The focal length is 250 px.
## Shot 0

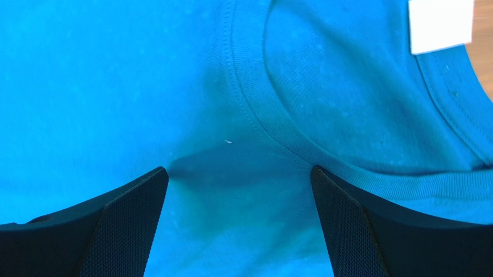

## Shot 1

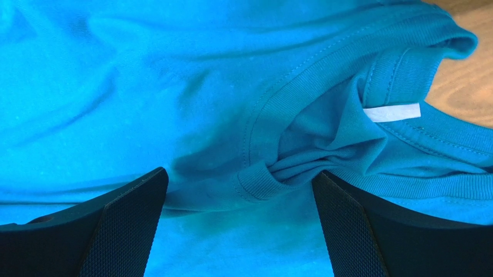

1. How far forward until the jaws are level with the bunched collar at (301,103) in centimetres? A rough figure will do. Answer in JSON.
{"estimate_cm": 2}
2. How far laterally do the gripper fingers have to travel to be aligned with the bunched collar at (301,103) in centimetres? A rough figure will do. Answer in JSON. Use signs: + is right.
{"right_cm": 3}
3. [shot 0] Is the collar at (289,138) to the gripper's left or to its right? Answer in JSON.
{"estimate": "right"}
